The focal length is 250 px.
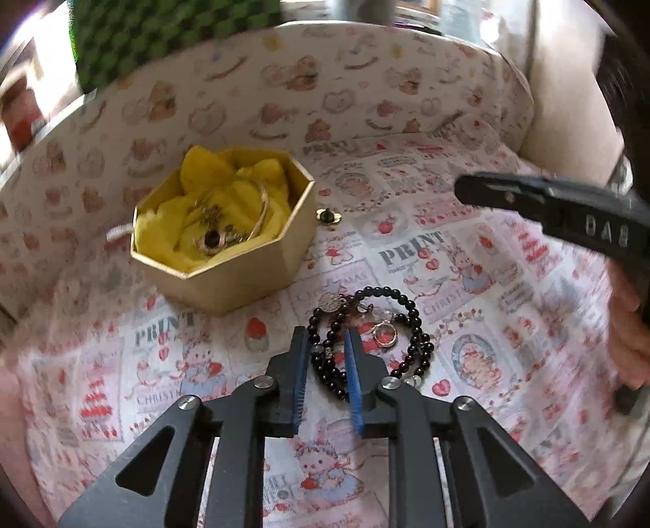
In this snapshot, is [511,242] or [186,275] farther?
[511,242]

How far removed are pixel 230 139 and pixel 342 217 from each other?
0.14m

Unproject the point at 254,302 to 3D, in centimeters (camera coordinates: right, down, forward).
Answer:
(-4.1, 1.8, 14.2)

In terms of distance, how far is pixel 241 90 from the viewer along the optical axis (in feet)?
0.57

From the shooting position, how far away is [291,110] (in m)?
0.21

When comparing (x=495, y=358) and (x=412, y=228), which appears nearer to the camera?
(x=495, y=358)

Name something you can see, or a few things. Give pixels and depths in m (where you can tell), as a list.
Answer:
- black bead bracelet (414, 345)
- round charm (331, 303): 0.140 m
- silver ring (385, 334)
- gold hexagonal box (228, 280): 0.119 m

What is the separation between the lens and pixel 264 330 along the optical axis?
0.434 ft

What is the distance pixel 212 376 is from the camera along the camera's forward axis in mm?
114

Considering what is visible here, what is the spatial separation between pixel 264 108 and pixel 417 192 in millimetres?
164

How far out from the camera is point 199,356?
0.12 metres

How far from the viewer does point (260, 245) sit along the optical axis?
0.11 metres

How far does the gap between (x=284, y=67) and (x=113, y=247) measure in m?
0.23

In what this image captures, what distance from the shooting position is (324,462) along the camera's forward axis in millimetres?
92

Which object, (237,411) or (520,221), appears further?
(520,221)

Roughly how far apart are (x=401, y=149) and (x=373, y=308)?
196mm

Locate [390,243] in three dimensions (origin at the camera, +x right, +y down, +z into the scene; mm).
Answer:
(46, -19, 167)

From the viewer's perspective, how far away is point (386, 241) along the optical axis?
6.63 inches
